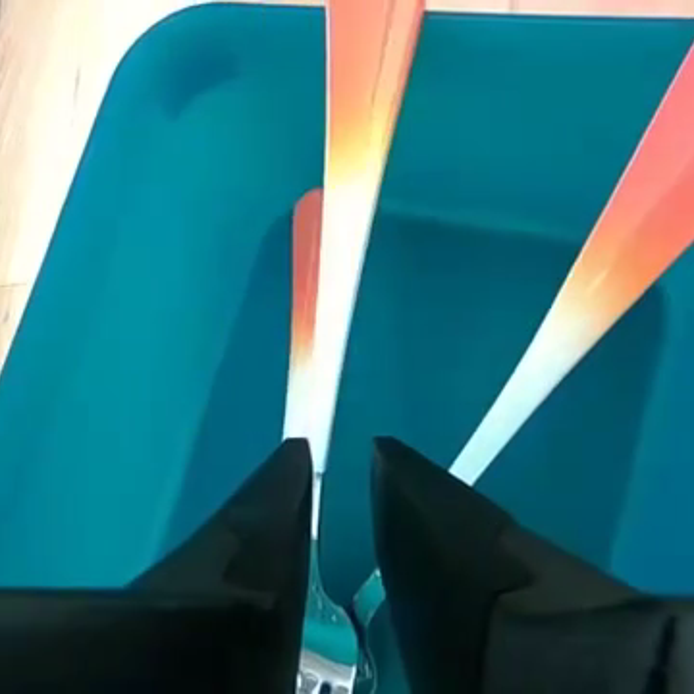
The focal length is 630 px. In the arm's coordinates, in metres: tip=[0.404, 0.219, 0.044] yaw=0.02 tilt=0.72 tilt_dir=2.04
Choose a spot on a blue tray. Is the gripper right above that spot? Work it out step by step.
Blue tray: at (120, 347)
Going straight down, the gripper lands at: (391, 483)
Error right in the image ≈ -0.051 m
Error up in the image ≈ 0.028 m
Image right, in the arm's axes = (cos(yaw), sin(yaw)) = (cos(0.02), sin(0.02)) = (1.000, 0.020)
Image up, in the arm's axes = (-sin(yaw), cos(yaw)) = (-0.020, 1.000)
Move = error right · image right + error up · image up = -0.051 · (1.000, 0.020) + 0.028 · (-0.020, 1.000) = (-0.052, 0.027) m
New position = tip + move = (0.404, 0.219) + (-0.052, 0.027) = (0.352, 0.246) m
Distance to move = √((-0.052)² + 0.027²) = 0.059 m
Lined up (within 0.02 m)? 0.059 ≥ 0.02, so no
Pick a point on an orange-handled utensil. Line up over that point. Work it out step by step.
Orange-handled utensil: at (330, 253)
Going straight down, the gripper lands at: (391, 483)
Error right in the image ≈ 0.001 m
Error up in the image ≈ 0.039 m
Image right, in the arm's axes = (cos(yaw), sin(yaw)) = (cos(0.02), sin(0.02)) = (1.000, 0.020)
Image up, in the arm's axes = (-sin(yaw), cos(yaw)) = (-0.020, 1.000)
Move = error right · image right + error up · image up = 0.001 · (1.000, 0.020) + 0.039 · (-0.020, 1.000) = (0.000, 0.039) m
New position = tip + move = (0.404, 0.219) + (0.000, 0.039) = (0.404, 0.258) m
Distance to move = √(0.000² + 0.039²) = 0.039 m
Lined up already (within 0.02 m)? 0.039 ≥ 0.02, so no
